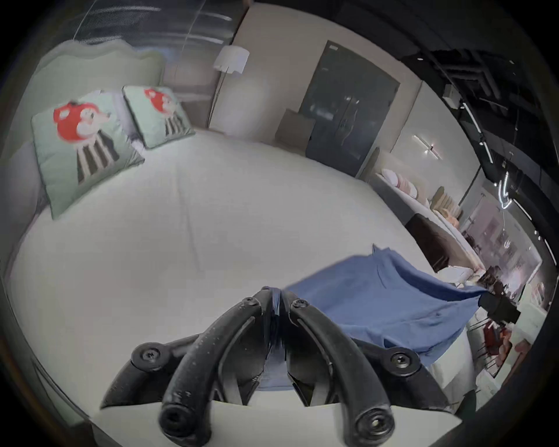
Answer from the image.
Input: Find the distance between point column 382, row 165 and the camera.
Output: 8.2 ft.
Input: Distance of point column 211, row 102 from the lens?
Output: 6.3 ft.
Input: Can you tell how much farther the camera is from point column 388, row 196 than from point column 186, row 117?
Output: 4.4 ft.
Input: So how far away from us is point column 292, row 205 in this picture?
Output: 1.8 ft.
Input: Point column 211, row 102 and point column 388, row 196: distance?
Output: 9.9 ft.
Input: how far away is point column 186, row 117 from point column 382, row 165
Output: 9.8 ft.
